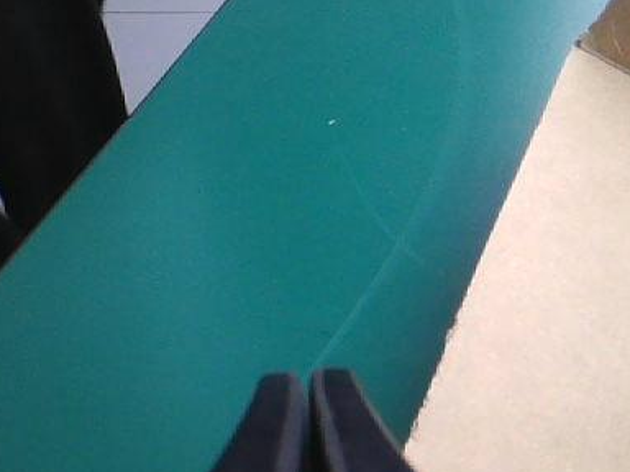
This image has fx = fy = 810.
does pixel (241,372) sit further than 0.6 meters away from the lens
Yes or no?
no
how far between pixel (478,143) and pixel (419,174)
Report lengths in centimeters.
That's roughly 4.2 centimeters.
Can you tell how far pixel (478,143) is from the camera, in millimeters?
I'd say 449 millimeters.
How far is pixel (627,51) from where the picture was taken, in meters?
0.387 meters.
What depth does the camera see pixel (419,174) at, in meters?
Close to 0.434 meters.
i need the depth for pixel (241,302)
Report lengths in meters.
I'd say 0.377 meters.
